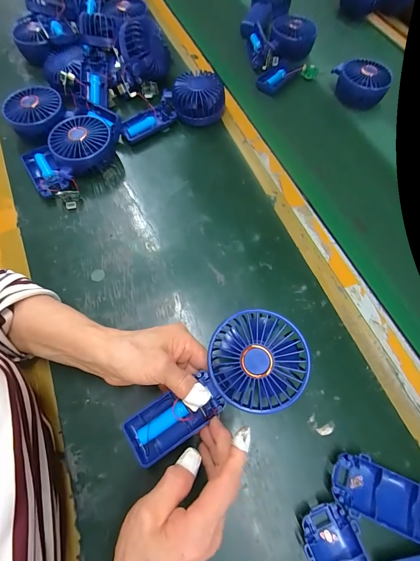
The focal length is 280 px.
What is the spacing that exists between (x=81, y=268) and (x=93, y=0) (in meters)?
0.582

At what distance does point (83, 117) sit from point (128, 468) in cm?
46.6

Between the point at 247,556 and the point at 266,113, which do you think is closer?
the point at 247,556

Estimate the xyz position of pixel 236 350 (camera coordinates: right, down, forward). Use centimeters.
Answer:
(2.5, 6.6, 26.2)

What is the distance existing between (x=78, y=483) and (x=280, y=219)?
382 mm

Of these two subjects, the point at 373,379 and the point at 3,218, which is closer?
the point at 373,379

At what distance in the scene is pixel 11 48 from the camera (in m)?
0.557

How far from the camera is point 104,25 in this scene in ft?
1.548

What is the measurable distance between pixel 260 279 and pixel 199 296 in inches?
3.21

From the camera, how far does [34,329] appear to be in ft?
0.860

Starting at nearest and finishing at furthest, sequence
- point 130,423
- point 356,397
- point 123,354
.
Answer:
1. point 123,354
2. point 130,423
3. point 356,397

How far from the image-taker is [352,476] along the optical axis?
272 millimetres

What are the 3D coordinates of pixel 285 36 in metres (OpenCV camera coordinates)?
(0.146, -0.469, 0.535)

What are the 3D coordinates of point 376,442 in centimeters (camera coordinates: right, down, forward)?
(17.3, 16.8, 28.9)

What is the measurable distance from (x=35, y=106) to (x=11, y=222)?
0.611 ft

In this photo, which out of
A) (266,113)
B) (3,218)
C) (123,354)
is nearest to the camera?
(123,354)

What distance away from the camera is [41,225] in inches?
15.11

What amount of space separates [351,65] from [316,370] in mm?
531

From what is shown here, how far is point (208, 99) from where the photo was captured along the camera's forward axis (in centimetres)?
44.9

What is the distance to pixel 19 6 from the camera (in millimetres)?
636

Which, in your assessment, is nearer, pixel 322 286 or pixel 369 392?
pixel 369 392

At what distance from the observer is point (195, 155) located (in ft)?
1.456

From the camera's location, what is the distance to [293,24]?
54.0 centimetres
